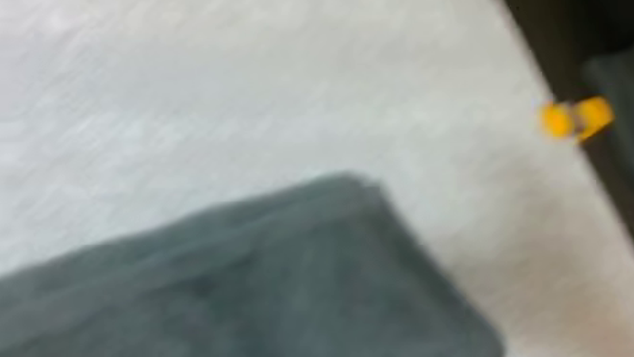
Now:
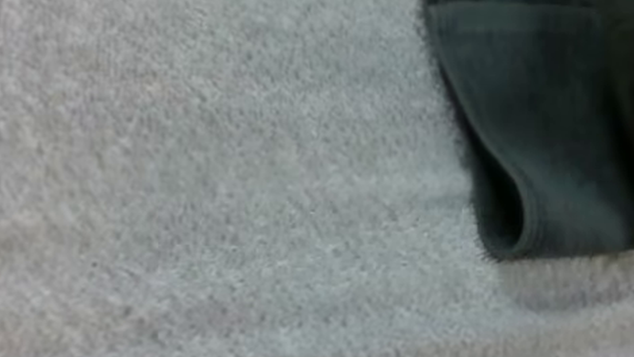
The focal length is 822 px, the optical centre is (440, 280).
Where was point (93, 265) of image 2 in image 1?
out of view
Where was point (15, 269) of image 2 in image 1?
out of view
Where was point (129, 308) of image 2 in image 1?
out of view
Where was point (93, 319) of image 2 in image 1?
out of view
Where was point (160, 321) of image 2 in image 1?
out of view
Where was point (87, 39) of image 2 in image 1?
out of view
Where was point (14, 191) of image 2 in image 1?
out of view
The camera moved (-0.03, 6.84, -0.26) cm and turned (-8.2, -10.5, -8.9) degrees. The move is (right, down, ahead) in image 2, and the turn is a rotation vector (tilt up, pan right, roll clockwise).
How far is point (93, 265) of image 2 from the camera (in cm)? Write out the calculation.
Match in image 1: out of view, so can't triangulate
Depth ≈ 26.3 cm
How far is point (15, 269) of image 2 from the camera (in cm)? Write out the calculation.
Match in image 1: out of view, so can't triangulate
Depth ≈ 25.0 cm
